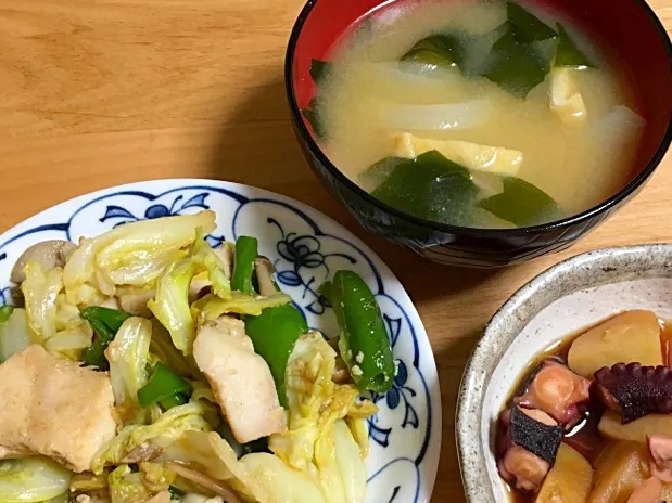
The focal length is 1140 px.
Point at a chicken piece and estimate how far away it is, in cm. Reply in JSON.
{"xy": [34, 414], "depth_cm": 35.3}
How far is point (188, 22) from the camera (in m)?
0.479
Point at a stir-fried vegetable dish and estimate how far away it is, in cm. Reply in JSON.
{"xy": [157, 429], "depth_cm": 35.7}
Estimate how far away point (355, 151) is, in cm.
39.8
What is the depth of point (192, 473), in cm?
35.7
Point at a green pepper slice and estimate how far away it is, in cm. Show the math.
Location: (360, 332)
Edge pixels: (340, 271), (381, 392)
Apparent span = √((381 − 340)² + (392 − 271)²) = 128 px
Actual span ≈ 4.2 cm
Distance from the camera = focal length × actual span / apparent span = 1140 × 4.2 / 128 = 37.4 cm
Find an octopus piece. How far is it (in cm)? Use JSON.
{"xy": [646, 390], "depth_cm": 35.2}
